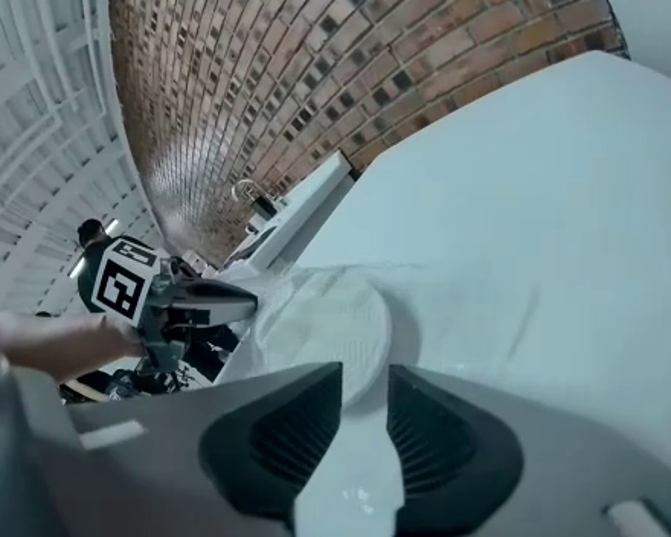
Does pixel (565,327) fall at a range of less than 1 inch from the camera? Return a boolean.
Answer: False
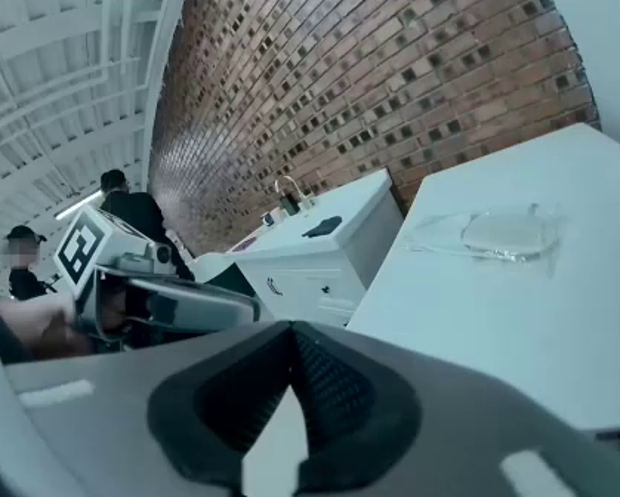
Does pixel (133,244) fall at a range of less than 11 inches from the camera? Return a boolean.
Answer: True
